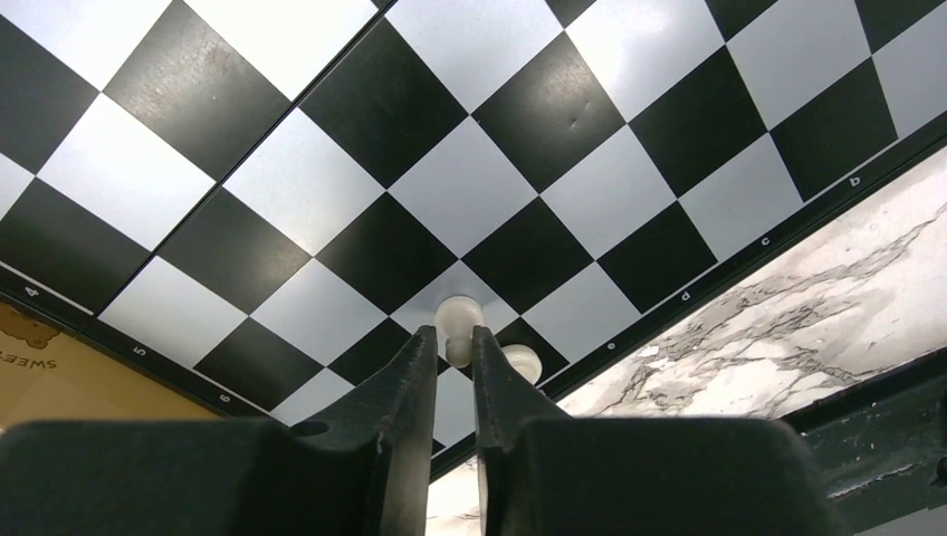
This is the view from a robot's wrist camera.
### To get my fingers lined up with the cream pawn near column 458, row 317, which way and how far do I move sideways (millimeters)?
1 mm right

### How much do the fingers need to go left or right to get in line with the board near column 625, row 191 (millimeters)?
52 mm right

### For the next grasp on the box near column 66, row 379, shift left or shift right?
Left

### distance camera the board near column 625, row 191
[millimeters]
146 mm

### how far do the fingers have to go forward to get to the cream pawn near column 458, row 317
[millimeters]
7 mm

